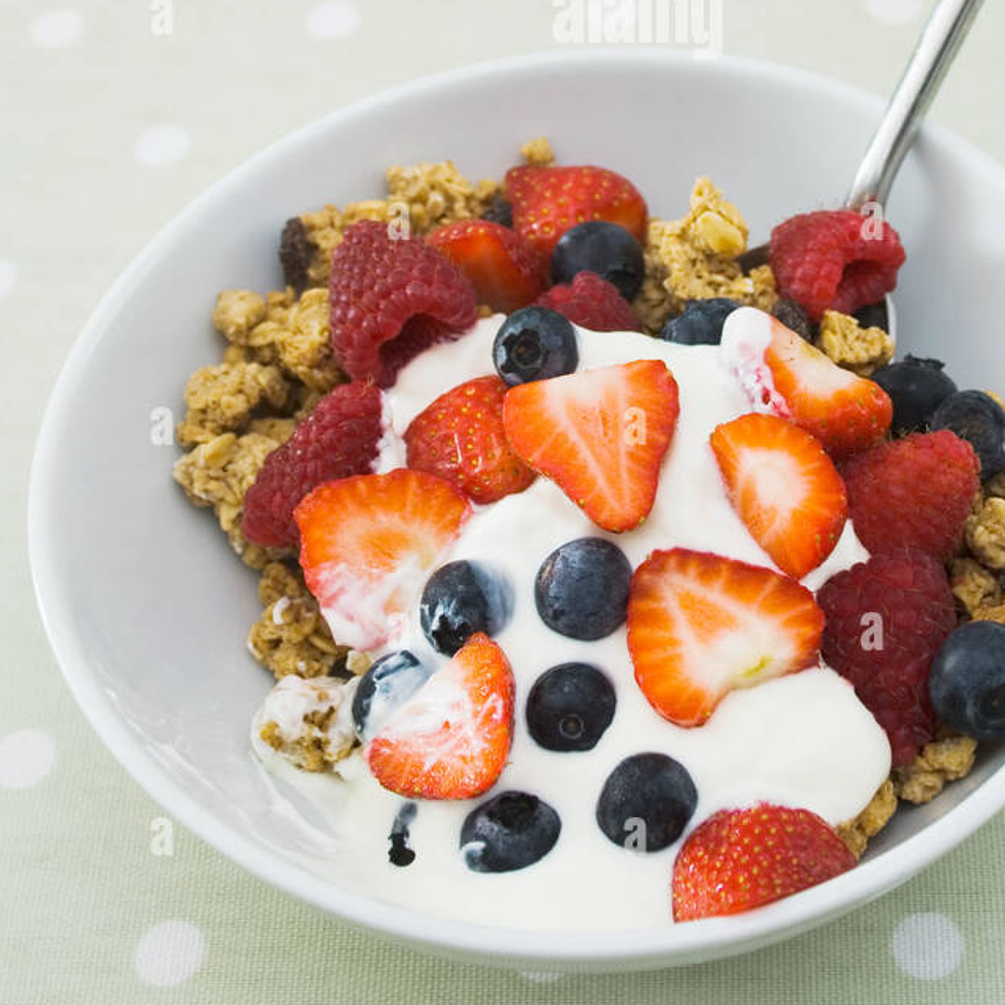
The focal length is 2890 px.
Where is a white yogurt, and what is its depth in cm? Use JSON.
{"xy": [721, 753], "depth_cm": 39.0}
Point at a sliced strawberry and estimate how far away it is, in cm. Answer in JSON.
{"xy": [715, 630], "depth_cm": 39.6}
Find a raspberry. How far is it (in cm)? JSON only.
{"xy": [890, 641], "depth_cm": 39.9}
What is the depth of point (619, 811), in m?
0.39
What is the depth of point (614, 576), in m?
0.40
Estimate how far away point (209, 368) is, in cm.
45.0
